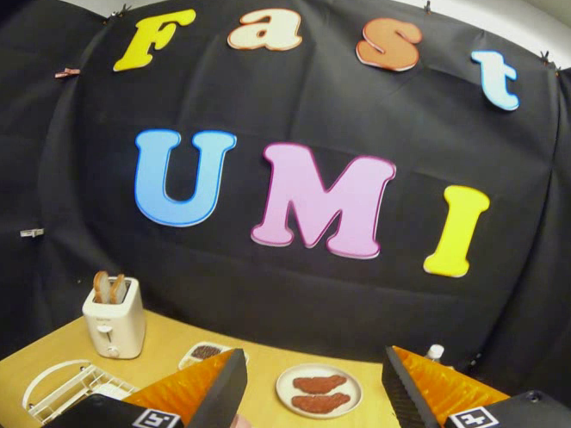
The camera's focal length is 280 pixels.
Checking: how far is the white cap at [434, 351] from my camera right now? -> ~0.422 meters
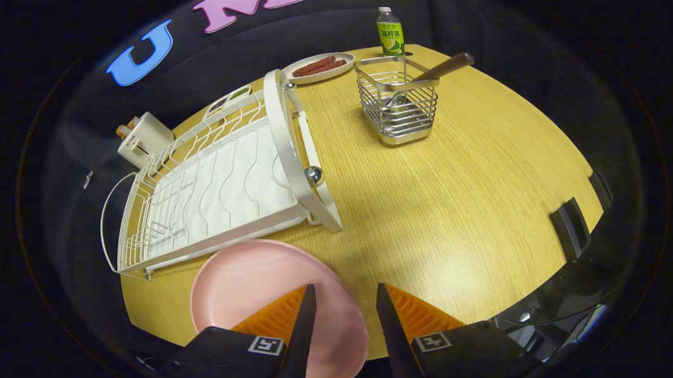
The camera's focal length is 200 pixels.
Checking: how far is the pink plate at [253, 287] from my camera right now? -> ~0.164 meters
